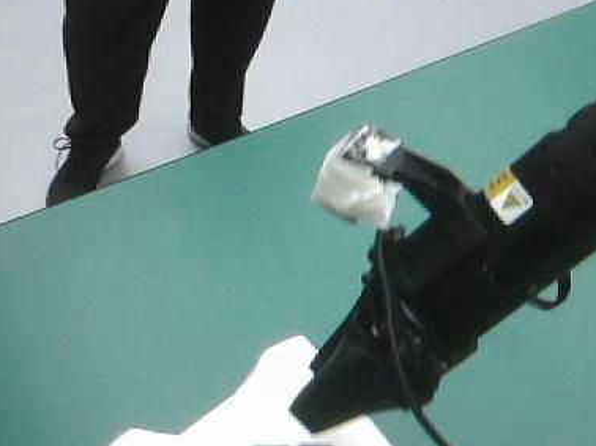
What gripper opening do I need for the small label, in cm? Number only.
1.7

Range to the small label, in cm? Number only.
36.2

